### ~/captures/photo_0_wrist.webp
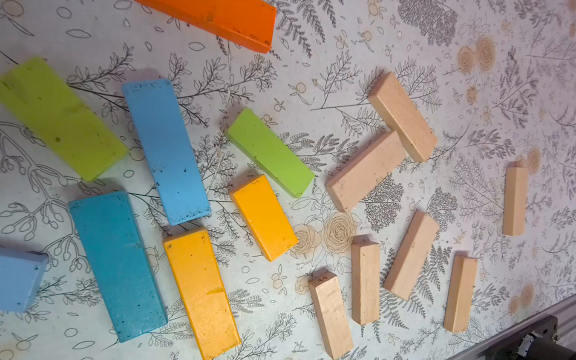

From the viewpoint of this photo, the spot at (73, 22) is 19.6cm away.
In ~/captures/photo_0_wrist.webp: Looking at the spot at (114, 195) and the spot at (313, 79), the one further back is the spot at (313, 79).
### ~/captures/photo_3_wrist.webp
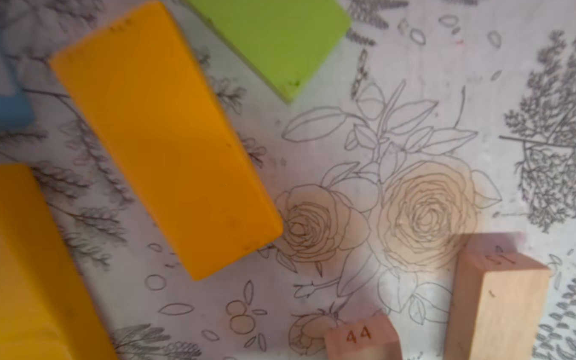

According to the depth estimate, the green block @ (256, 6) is 7.4cm from the camera.
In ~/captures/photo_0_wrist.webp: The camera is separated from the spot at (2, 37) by 18.5cm.
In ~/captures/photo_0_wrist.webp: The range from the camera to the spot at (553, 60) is 40.5cm.
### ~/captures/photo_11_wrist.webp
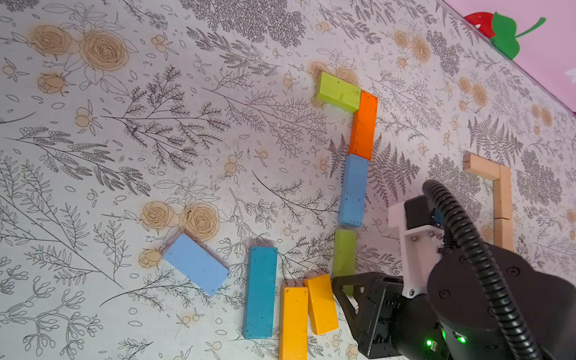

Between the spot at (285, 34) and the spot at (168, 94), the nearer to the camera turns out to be the spot at (168, 94).
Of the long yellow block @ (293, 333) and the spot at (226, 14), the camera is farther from the spot at (226, 14).
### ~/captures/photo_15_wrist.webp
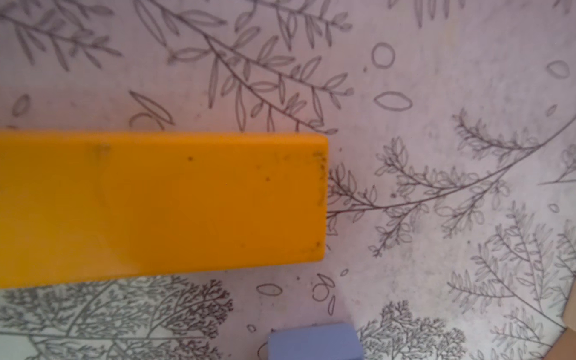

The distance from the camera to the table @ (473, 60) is 7.6cm.
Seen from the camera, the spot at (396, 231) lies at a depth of 8.4cm.
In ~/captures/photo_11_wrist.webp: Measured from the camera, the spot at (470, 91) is 50.1cm away.
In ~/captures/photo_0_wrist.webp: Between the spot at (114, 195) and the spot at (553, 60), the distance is 57.3cm.
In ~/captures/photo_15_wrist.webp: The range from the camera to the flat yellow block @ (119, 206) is 6.2cm.
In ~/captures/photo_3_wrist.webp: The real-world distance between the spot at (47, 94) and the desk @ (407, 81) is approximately 10.0cm.
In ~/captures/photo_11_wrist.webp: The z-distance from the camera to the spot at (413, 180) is 41.3cm.
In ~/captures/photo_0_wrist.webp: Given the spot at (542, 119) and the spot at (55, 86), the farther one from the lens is the spot at (542, 119).
